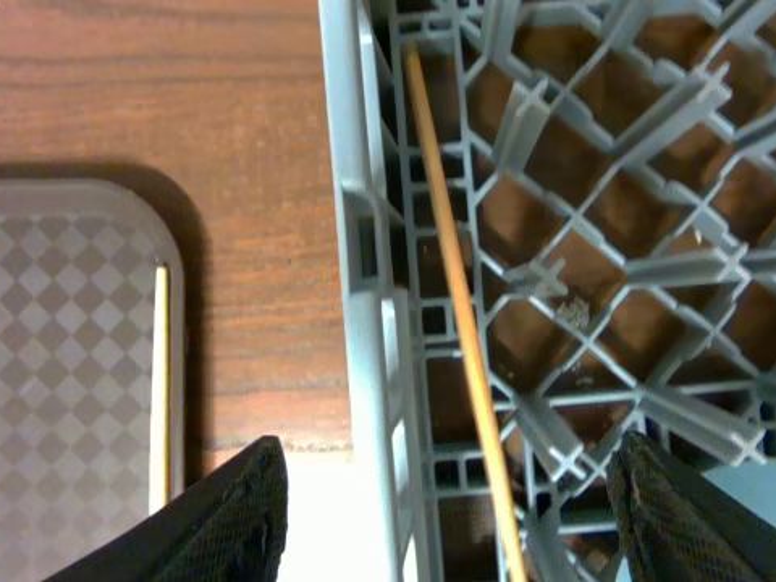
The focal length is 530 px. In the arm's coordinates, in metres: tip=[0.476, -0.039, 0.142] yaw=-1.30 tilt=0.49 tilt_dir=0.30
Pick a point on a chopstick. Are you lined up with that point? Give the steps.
Chopstick: pixel (480, 396)
Going straight down, the gripper lands at: (447, 386)
Error right in the picture ~ 0.012 m
Error up in the picture ~ 0.003 m
Picture right, in the arm's axes = (cos(yaw), sin(yaw)) = (cos(-1.30), sin(-1.30)) = (0.267, -0.964)
Picture up, in the arm's axes = (-sin(yaw), cos(yaw)) = (0.964, 0.267)
Move = error right * picture right + error up * picture up = 0.012 * (0.267, -0.964) + 0.003 * (0.964, 0.267) = (0.006, -0.011) m
Goal = tip + move = (0.476, -0.039) + (0.006, -0.011) = (0.482, -0.050) m
Distance to move = sqrt(0.006**2 + (-0.011)**2) = 0.013 m
Lined up (within 0.02 m)? 0.013 < 0.02, so yes
